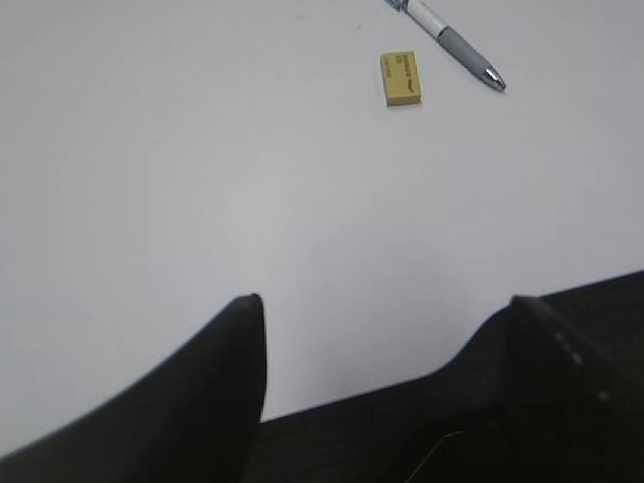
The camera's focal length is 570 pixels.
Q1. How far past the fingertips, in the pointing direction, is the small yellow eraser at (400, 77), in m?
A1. about 0.253 metres

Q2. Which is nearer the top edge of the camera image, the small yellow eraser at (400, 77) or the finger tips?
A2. the small yellow eraser at (400, 77)

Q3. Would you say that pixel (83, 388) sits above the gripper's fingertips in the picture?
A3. no

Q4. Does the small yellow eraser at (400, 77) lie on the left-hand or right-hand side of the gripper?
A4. right

